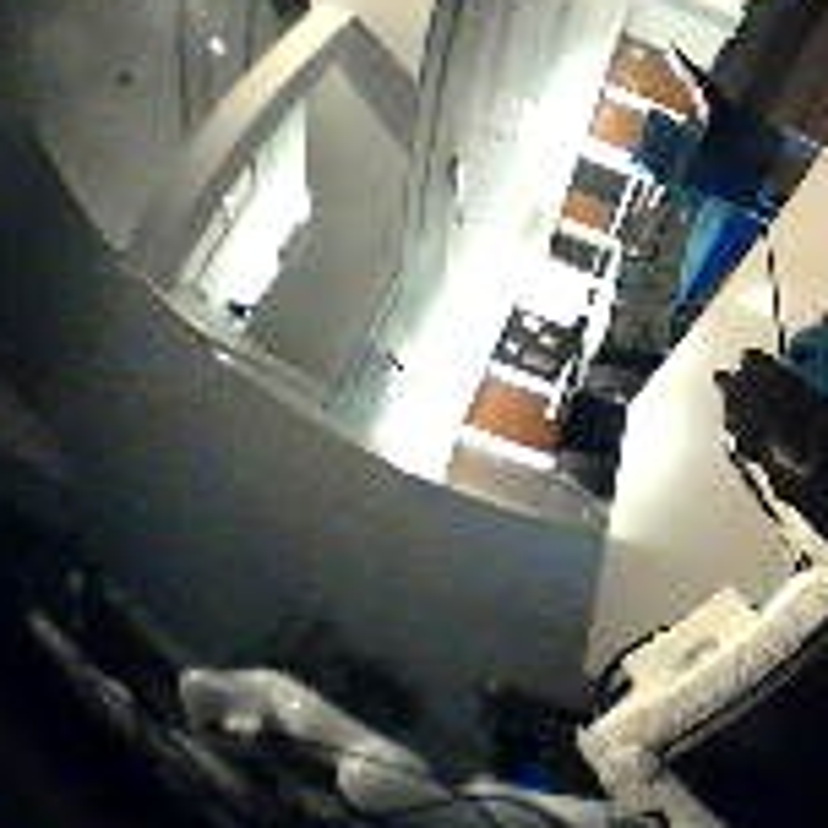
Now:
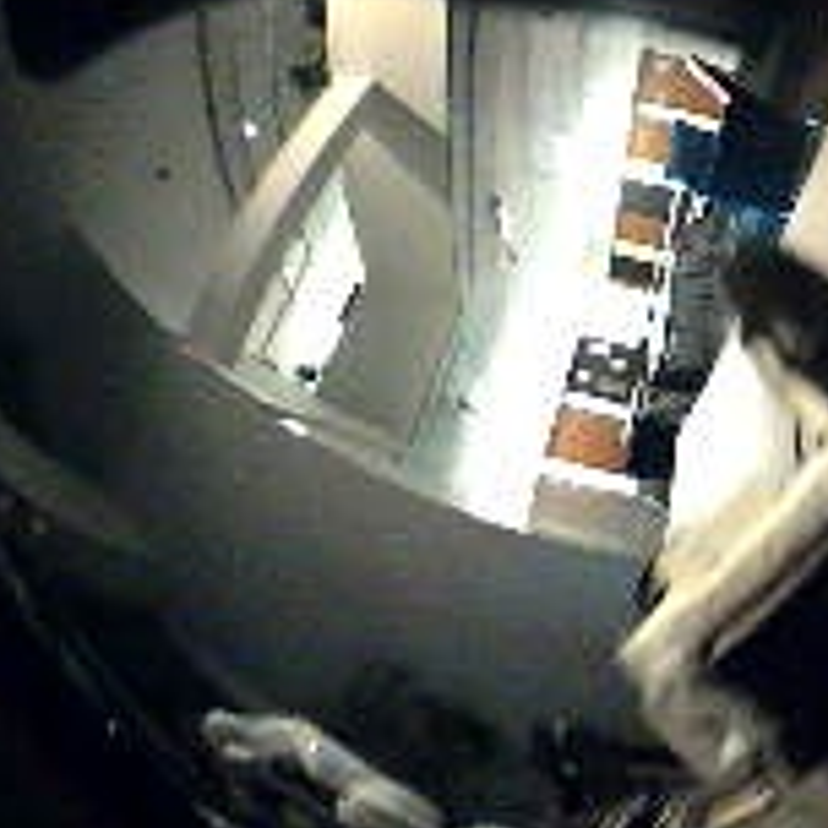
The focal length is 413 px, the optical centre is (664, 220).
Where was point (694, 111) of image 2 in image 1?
[663, 102]
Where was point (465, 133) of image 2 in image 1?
[435, 84]
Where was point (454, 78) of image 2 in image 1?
[436, 27]
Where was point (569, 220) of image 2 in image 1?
[521, 188]
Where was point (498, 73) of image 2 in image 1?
[478, 30]
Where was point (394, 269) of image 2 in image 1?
[342, 213]
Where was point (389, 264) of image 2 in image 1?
[337, 206]
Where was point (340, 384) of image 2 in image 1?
[272, 322]
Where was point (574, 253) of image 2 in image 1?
[521, 222]
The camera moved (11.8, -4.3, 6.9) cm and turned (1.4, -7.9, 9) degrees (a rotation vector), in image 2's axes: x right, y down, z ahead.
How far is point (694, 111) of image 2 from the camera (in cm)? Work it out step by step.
Same point in image 1: (663, 102)
Lens distortion: small
Corrected for the turn = (663, 102) rotated by (-1.4, 7.9, -9) degrees = (702, 109)
Disparity in x = 702 - 694 = 8 px, too small to triangulate
Estimated depth ~ 627.3 cm
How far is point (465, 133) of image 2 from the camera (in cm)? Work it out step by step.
Same point in image 1: (435, 84)
Lens distortion: too large to triangulate
Estimated depth ~ 382.8 cm
